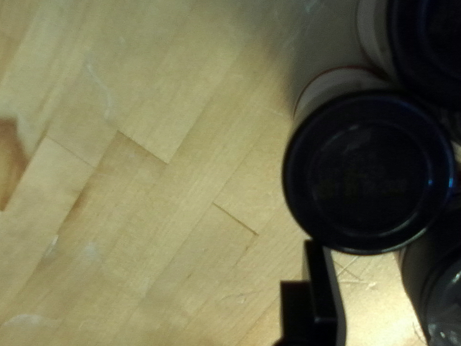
Compared to 30 mm, is the black lid at 369,160 wider? True or false?

true

